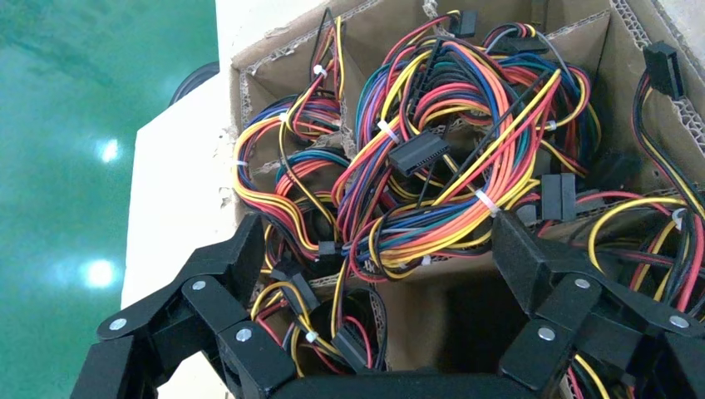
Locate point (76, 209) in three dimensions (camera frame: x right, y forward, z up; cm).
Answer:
(-145.6, 188.7, -3.3)

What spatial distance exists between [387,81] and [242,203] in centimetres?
13.3

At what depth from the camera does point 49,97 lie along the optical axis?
2257 mm

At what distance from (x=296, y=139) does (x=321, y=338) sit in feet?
0.444

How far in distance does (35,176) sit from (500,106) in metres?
2.707

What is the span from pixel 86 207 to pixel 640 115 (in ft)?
7.501

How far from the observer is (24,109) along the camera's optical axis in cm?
231.8

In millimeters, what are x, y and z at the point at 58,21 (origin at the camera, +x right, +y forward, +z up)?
(-2031, 2473, 1259)

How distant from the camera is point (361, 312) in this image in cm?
21.9

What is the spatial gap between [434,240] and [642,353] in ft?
0.323

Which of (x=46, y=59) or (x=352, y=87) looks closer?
(x=352, y=87)

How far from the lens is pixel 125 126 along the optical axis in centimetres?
193.1

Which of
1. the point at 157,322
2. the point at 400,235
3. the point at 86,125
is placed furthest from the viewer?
the point at 86,125

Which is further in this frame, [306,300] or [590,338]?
[306,300]

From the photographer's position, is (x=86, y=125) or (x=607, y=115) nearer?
(x=607, y=115)

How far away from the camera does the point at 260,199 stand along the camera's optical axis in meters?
0.256

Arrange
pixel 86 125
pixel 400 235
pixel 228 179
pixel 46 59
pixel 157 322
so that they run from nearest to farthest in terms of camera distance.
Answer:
pixel 157 322 → pixel 400 235 → pixel 228 179 → pixel 86 125 → pixel 46 59

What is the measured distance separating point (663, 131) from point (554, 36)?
0.077m

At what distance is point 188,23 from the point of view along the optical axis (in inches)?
78.83

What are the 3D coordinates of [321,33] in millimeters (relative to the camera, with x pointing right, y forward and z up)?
(-25, 278, 131)

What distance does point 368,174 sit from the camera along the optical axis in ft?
0.698

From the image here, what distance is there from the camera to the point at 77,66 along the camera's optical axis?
2.246 m

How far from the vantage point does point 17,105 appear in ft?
7.728
